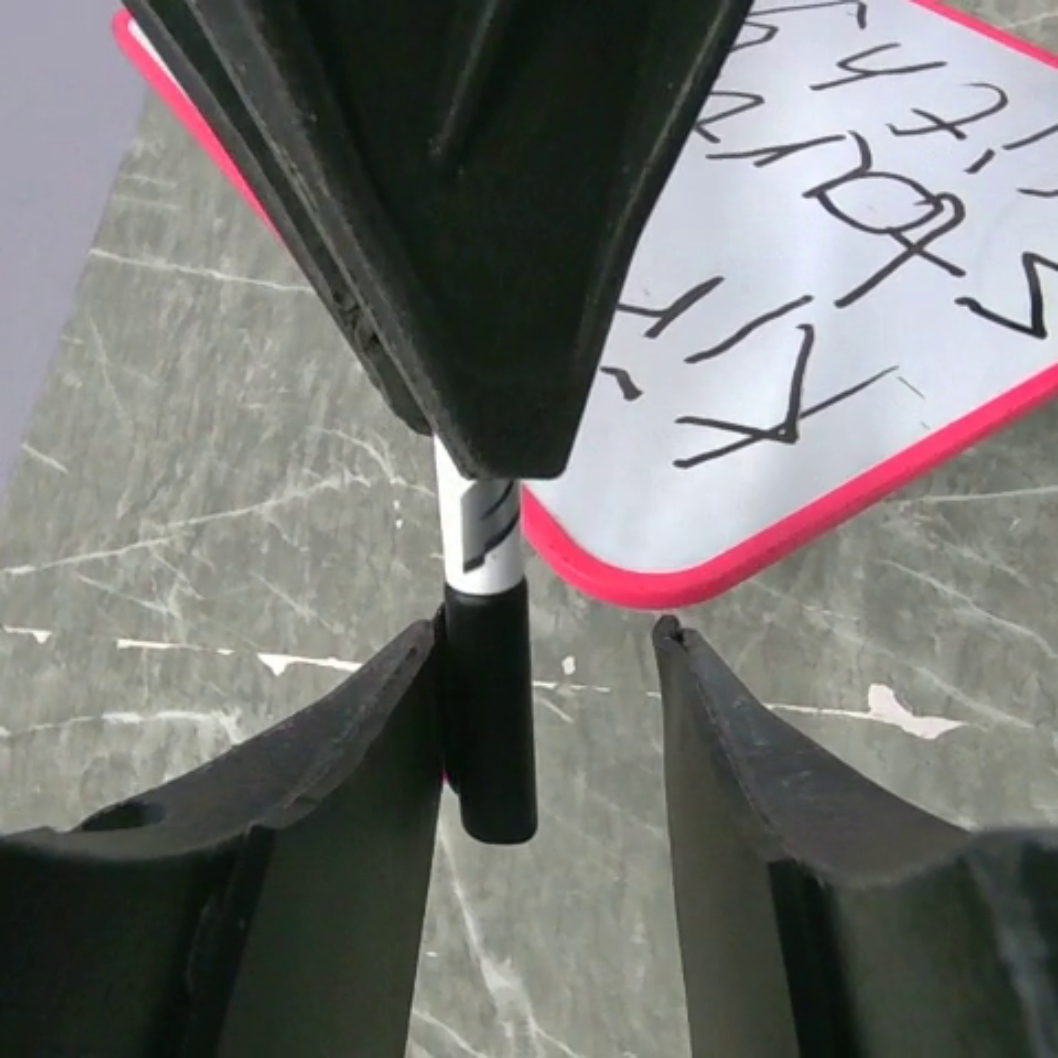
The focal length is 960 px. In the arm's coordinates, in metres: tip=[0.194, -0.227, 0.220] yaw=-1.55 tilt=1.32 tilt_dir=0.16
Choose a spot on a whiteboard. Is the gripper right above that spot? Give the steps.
Whiteboard: pixel (946, 219)
Where the gripper would land: (558, 646)
Offset right in the image ≈ 0.059 m
Offset up in the image ≈ 0.153 m
Image right, in the arm's axes = (cos(yaw), sin(yaw)) = (cos(-1.55), sin(-1.55)) = (0.021, -1.000)
Image up, in the arm's axes = (-sin(yaw), cos(yaw)) = (1.000, 0.021)
Move = offset right × image right + offset up × image up = 0.059 × (0.021, -1.000) + 0.153 × (1.000, 0.021) = (0.154, -0.056) m
Goal = tip + move = (0.194, -0.227) + (0.154, -0.056) = (0.348, -0.283) m
Distance to move = √(0.154² + (-0.056)²) = 0.164 m
Lined up (within 0.02 m)? 0.164 ≥ 0.02, so no
